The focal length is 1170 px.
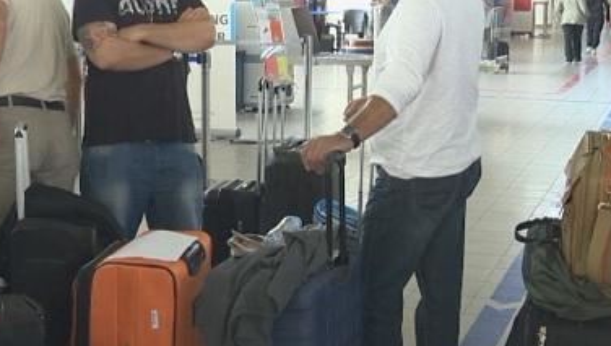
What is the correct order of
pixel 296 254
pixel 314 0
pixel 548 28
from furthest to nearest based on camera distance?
pixel 548 28, pixel 314 0, pixel 296 254

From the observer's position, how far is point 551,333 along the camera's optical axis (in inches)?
103

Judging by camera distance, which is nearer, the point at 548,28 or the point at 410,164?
the point at 410,164

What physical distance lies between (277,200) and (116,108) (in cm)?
67

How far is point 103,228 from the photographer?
3.14 m

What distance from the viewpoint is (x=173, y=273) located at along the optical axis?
2.72 m

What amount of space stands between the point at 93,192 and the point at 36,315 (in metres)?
0.82

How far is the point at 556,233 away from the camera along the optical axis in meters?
2.77

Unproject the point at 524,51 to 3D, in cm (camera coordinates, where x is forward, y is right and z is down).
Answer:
(2206, 404, -225)

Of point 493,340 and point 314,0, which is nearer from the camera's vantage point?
point 493,340

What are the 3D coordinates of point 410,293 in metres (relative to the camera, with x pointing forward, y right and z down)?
(4.95, 0.44, 0.51)

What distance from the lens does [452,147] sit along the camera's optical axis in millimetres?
3096

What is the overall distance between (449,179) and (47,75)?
1344 mm

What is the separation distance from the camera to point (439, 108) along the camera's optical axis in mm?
3076

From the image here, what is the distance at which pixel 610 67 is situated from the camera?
17964 millimetres

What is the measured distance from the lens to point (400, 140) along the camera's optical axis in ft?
10.2

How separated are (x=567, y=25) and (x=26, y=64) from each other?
15.7 meters

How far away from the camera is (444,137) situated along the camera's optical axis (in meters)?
3.08

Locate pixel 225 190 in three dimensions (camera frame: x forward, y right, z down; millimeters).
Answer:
(3824, -264, 59)

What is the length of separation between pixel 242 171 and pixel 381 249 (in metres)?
4.91

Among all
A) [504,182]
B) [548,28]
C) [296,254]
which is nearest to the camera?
[296,254]

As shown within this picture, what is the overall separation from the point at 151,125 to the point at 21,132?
1.24ft
